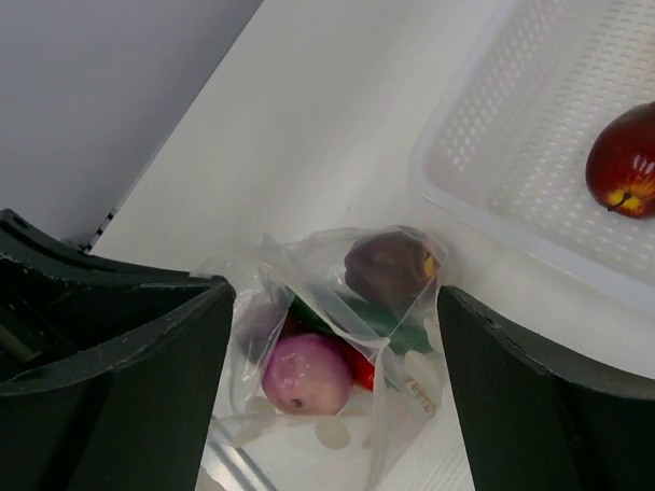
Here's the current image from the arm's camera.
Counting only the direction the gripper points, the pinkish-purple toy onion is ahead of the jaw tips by 4.7 cm.
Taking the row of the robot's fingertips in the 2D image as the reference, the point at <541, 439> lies below it.
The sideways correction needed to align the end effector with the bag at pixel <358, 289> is 1.5 cm to the right.
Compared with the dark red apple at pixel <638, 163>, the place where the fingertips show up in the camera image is lower.
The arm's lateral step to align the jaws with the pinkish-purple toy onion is 2.5 cm to the left.
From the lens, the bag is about 34.6 cm away.
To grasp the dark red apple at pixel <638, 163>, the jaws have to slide right.
